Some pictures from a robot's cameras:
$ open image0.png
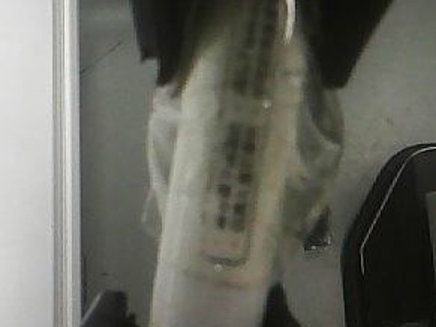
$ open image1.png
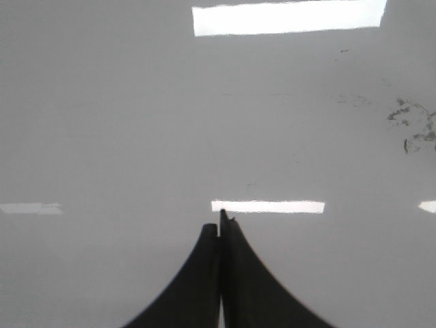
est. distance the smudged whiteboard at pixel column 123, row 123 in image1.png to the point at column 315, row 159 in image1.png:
20.2 centimeters
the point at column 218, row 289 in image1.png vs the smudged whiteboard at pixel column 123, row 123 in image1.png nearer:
The point at column 218, row 289 in image1.png
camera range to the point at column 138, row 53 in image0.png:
106.3 centimeters
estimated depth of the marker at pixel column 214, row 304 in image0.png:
10.6 centimeters
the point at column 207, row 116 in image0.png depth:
10.6 centimeters
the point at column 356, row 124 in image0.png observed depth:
101.6 centimeters
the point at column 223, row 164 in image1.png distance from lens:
34.0 centimeters
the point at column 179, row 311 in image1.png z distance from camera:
6.6 centimeters
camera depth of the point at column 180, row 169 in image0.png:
10.9 centimeters
